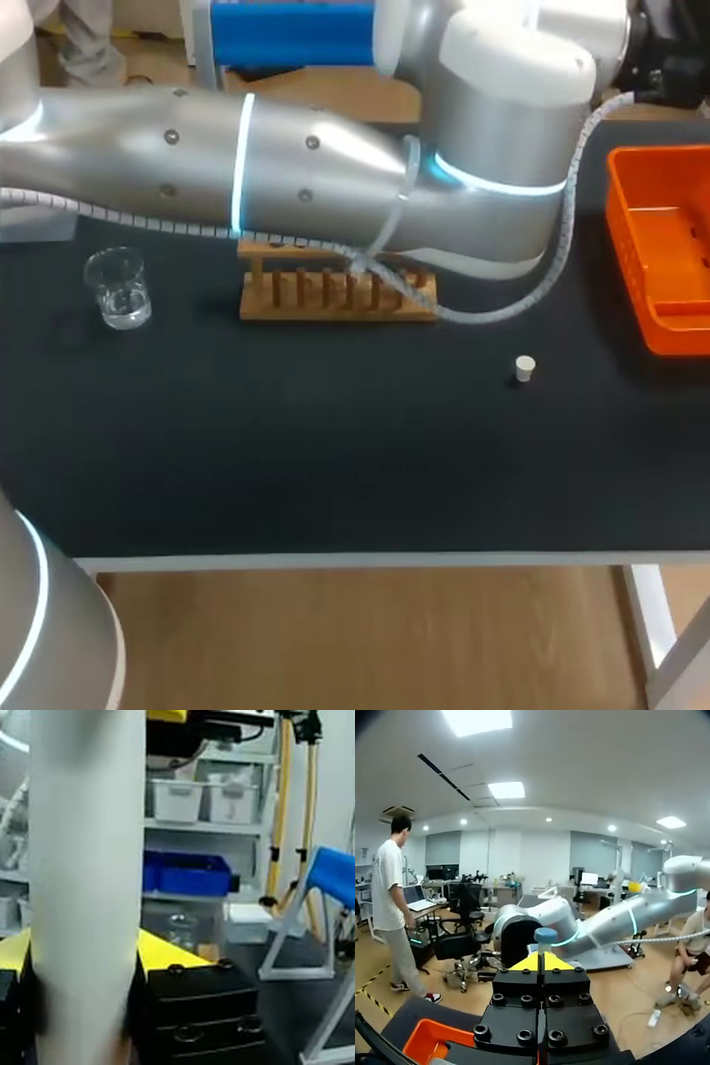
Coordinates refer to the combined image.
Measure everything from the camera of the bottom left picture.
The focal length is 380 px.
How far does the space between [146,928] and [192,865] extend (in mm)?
1611

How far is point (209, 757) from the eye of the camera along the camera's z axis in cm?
210.6

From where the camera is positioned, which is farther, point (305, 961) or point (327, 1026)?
point (305, 961)

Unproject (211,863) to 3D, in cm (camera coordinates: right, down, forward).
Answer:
(23.3, -15.4, 259.8)

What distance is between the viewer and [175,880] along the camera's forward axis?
2194 millimetres

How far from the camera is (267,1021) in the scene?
59.5cm

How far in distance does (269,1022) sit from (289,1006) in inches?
2.70

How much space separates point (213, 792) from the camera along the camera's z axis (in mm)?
2146

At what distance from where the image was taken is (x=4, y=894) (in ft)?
8.28

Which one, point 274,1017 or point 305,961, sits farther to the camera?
point 305,961

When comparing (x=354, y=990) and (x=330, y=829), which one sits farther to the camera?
(x=330, y=829)

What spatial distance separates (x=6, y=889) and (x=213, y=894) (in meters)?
1.47

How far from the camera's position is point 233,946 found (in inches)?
35.84

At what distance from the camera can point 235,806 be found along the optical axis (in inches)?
85.90

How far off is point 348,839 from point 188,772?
1.52m

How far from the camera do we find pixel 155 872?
2.21 meters

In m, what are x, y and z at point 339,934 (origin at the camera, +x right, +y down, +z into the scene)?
(1.324, 0.437, 2.896)

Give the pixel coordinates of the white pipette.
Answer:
[89, 860]
